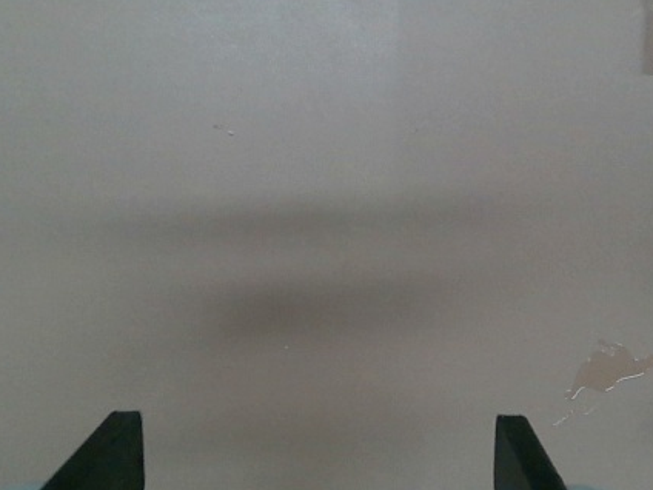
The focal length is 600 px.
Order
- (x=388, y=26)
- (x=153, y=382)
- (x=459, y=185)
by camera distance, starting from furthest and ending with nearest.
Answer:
(x=153, y=382) > (x=459, y=185) > (x=388, y=26)

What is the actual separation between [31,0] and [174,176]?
0.633 ft

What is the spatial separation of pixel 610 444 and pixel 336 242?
375 mm

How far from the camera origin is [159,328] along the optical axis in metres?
0.595

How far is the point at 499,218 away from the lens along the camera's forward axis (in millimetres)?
575

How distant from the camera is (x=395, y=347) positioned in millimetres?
606

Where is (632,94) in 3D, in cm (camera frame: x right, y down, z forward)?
(29.4, -14.4, 54.8)

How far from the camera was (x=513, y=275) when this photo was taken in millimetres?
591

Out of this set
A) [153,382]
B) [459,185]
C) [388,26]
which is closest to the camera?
[388,26]

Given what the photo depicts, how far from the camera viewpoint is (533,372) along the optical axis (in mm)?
618

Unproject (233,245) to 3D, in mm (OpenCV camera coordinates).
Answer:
(-88, 0, 576)

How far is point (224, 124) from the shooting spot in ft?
1.792

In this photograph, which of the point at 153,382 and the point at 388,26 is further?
the point at 153,382

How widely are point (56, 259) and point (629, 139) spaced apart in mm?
560

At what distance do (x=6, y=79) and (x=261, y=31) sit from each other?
22.9 cm

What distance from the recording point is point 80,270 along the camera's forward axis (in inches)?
22.75

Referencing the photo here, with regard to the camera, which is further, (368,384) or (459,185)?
(368,384)

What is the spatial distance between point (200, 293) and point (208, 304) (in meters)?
0.013

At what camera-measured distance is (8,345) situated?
59.5 centimetres

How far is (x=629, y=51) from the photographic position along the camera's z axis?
0.537 m

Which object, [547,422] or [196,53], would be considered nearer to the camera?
[196,53]

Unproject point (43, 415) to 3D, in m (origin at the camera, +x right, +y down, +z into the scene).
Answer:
(-0.278, 0.167, 0.614)

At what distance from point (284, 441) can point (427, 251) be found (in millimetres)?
245
